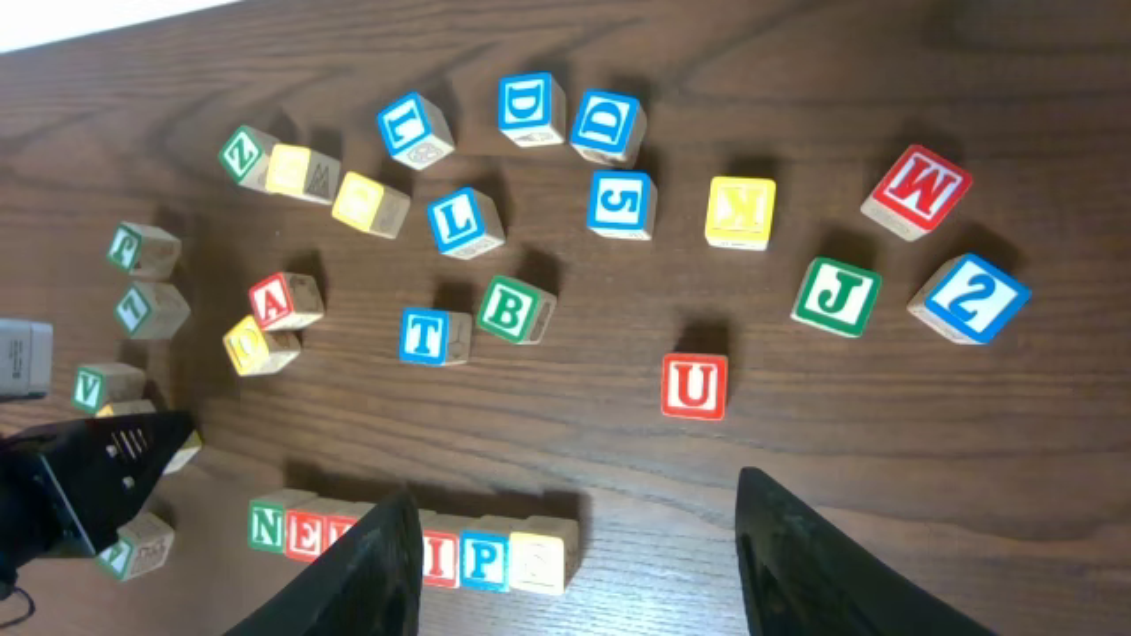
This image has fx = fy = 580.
Prompt: From the camera, which is not to the left of the other, the yellow block at (739, 209) or the yellow-edged block at (260, 352)?
Response: the yellow block

Prompt: If someone named the wrong side of the yellow-edged block at (260, 352) for the red-framed cube at (693, 382) from the camera's view, which side would a correction say: right or left?
Response: right

Prompt: If this picture were rotated 90 degrees clockwise, which of the yellow block at (739, 209) or the red-framed cube at (693, 382) would be further left?
Response: the red-framed cube

